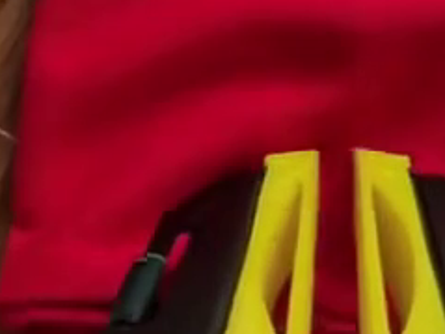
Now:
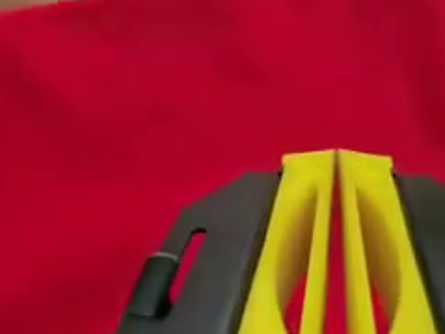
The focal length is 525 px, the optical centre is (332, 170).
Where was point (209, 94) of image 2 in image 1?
out of view
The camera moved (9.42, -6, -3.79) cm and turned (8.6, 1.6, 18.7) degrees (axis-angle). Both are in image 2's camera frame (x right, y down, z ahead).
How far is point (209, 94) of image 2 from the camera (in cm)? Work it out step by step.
Same point in image 1: out of view, so can't triangulate
Depth: about 24.7 cm
